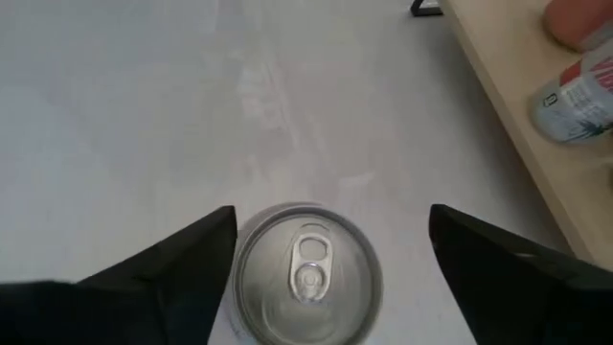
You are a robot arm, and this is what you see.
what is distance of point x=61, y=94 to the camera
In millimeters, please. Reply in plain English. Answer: The depth is 244 millimetres.
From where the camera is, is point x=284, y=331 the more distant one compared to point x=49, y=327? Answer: Yes.
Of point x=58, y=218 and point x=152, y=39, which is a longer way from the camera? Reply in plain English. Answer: point x=152, y=39
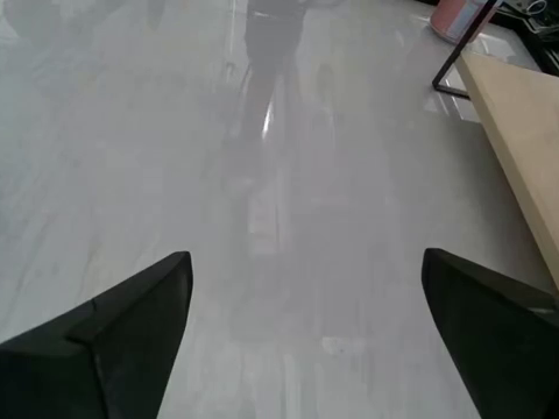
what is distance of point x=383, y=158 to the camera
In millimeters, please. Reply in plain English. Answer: The depth is 331 millimetres.
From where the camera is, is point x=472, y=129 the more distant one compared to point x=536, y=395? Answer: Yes.
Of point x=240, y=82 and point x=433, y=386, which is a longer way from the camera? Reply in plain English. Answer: point x=240, y=82
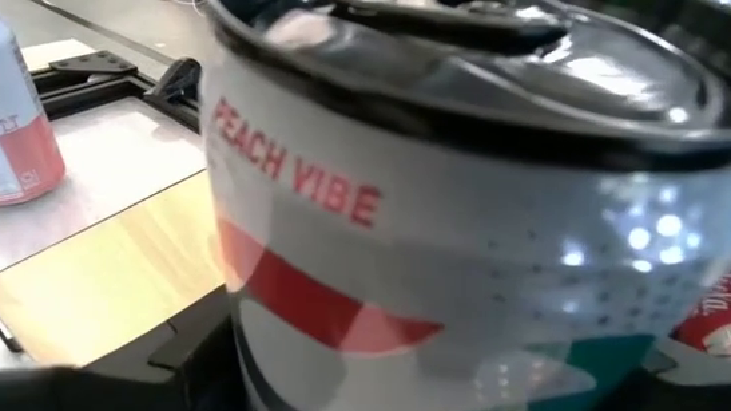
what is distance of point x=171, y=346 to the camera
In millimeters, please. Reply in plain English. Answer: The depth is 63 millimetres.
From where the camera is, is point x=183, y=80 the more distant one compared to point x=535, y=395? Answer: Yes.
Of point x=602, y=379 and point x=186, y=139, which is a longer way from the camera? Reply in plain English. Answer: point x=186, y=139
